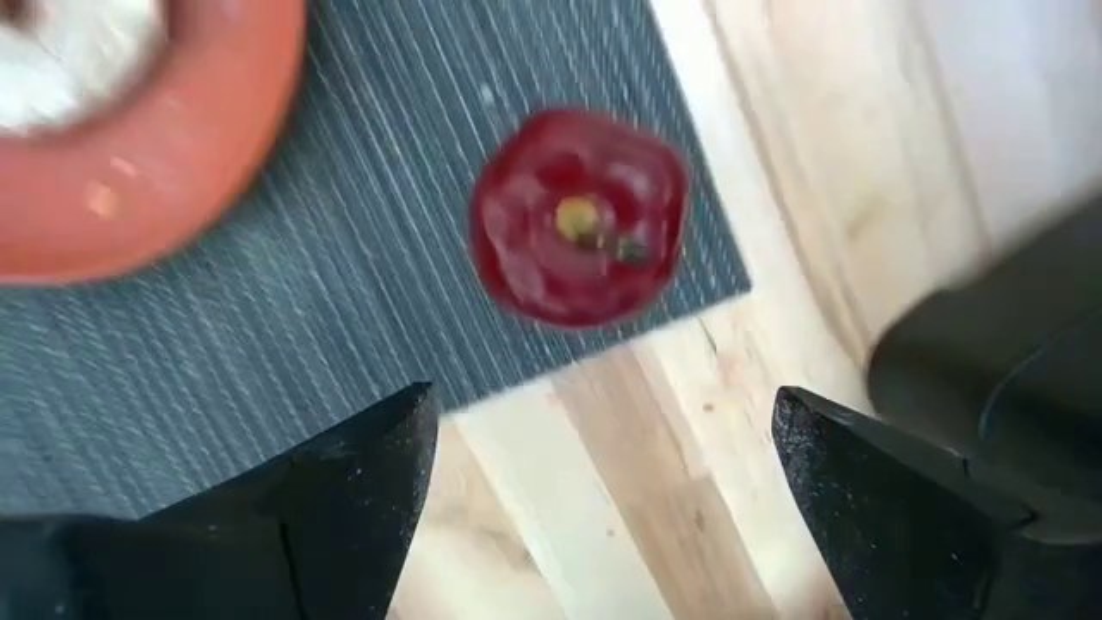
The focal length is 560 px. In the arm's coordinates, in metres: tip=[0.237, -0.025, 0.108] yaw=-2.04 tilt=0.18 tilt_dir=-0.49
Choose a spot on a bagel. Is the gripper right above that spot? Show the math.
Bagel: at (81, 45)
Going straight down, the gripper lands at: (585, 312)
Error right in the image: about -0.162 m
Error up in the image: about 0.090 m
Image right, in the arm's axes = (cos(yaw), sin(yaw)) = (cos(-2.04), sin(-2.04)) = (-0.452, -0.892)
Image up, in the arm's axes = (-sin(yaw), cos(yaw)) = (0.892, -0.452)
Move = error right * image right + error up * image up = -0.162 * (-0.452, -0.892) + 0.090 * (0.892, -0.452) = (0.154, 0.104) m
Target = tip + move = (0.237, -0.025) + (0.154, 0.104) = (0.391, 0.079) m
Length of the move = sqrt(0.154^2 + 0.104^2) = 0.186 m
Lined up (within 0.02 m)? 0.186 >= 0.02, so no
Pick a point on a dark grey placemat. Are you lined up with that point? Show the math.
Dark grey placemat: at (178, 369)
Going straight down, the gripper lands at: (585, 312)
Error right in the image: about -0.161 m
Error up in the image: about -0.023 m
Image right, in the arm's axes = (cos(yaw), sin(yaw)) = (cos(-2.04), sin(-2.04)) = (-0.452, -0.892)
Image up, in the arm's axes = (-sin(yaw), cos(yaw)) = (0.892, -0.452)
Move = error right * image right + error up * image up = -0.161 * (-0.452, -0.892) + (-0.023) * (0.892, -0.452) = (0.052, 0.154) m
Target = tip + move = (0.237, -0.025) + (0.052, 0.154) = (0.289, 0.129) m
Length of the move = sqrt(0.052^2 + 0.154^2) = 0.163 m
Lined up (within 0.02 m)? 0.163 >= 0.02, so no
